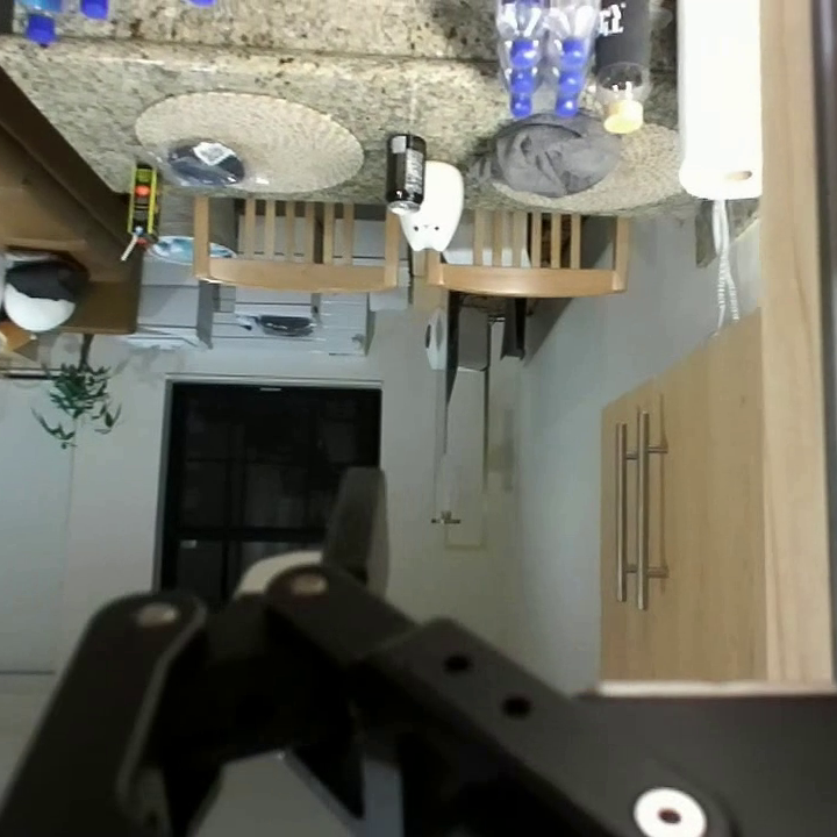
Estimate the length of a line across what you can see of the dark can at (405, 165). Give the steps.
Real size ≈ 12.9 cm
Endpoints: (404, 213), (407, 134)
Size in the image = sqrt((407 - 404)^2 + (213 - 134)^2) = 79 px
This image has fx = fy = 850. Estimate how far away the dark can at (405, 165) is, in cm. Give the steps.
Distance = focal length * real size / size in the image = 850 * 12.9 / 79 = 138.8 cm
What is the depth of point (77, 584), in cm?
481.8
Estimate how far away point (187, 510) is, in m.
5.014
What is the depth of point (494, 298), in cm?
371.0
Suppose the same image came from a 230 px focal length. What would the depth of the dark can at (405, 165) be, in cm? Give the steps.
Distance = focal length * real size / size in the image = 230 * 12.9 / 79 = 37.6 cm
